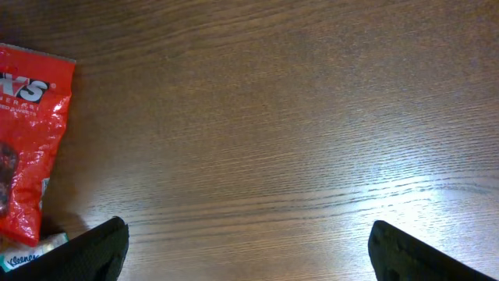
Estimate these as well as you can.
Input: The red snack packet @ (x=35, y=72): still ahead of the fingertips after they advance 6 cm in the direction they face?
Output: Yes
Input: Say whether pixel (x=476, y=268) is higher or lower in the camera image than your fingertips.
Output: Lower
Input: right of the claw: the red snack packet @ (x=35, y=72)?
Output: No
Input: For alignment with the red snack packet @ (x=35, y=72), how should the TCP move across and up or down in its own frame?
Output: 17.4 cm left / 3.6 cm up
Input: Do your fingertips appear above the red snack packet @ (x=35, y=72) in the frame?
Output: No
